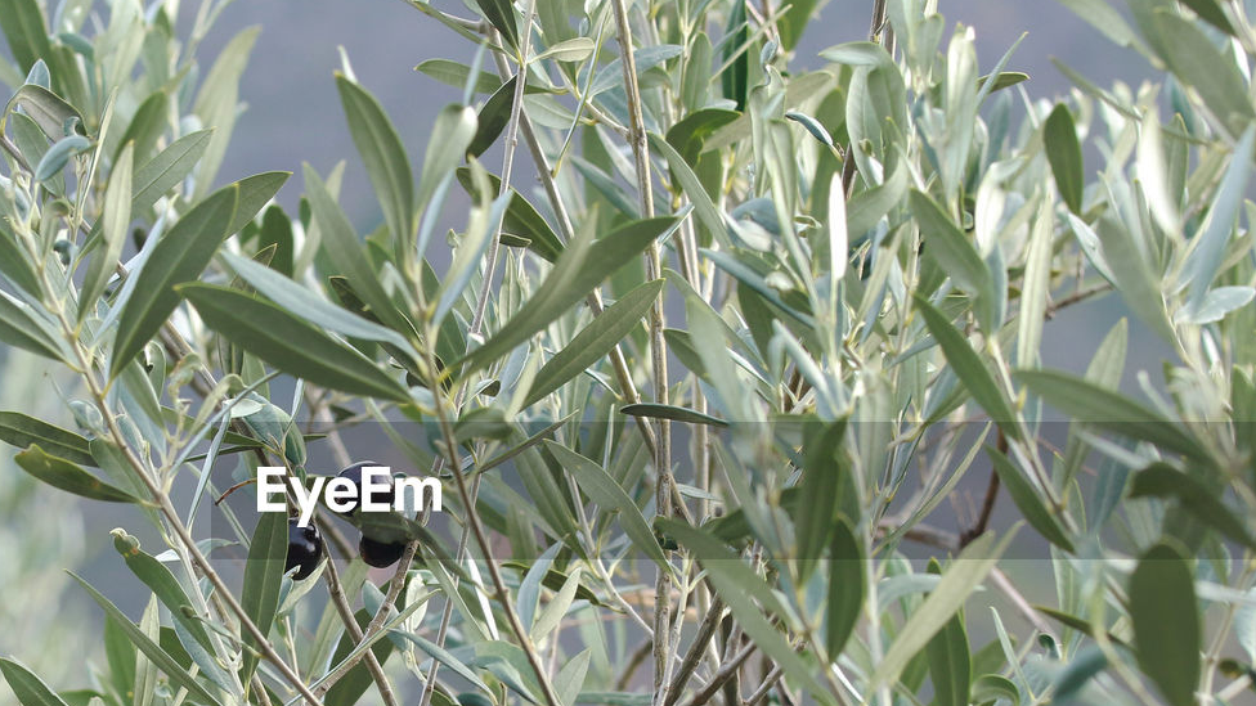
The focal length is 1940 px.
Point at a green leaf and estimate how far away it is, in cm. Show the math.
Pixel: (288, 343)
Edges: (185, 291), (406, 399)
Size in the image = √((406 - 185)² + (399 - 291)²) = 246 px
Physical size ≈ 6.0 cm
Depth = focal length · physical size / size in the image = 1940 · 6.0 / 246 = 47.3 cm
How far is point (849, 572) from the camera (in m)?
0.445
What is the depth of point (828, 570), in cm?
45.0
